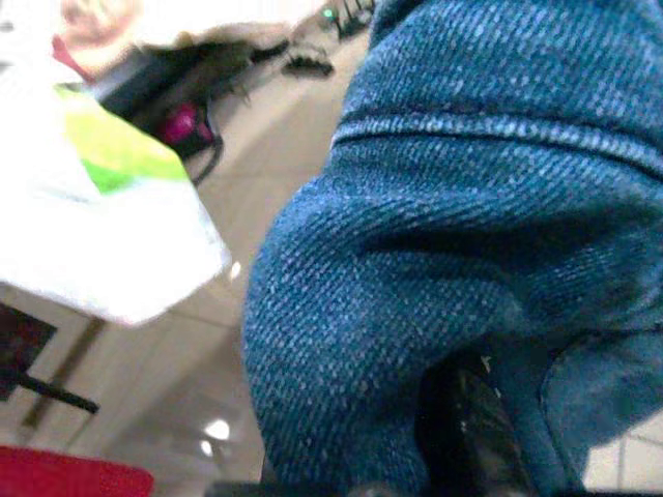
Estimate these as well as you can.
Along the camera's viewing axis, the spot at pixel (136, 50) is 11.3in out.
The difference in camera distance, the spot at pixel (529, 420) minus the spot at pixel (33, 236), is -6.9in.
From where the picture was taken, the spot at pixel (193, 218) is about 12.2in away.
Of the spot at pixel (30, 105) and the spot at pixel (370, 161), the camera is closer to the spot at pixel (370, 161).
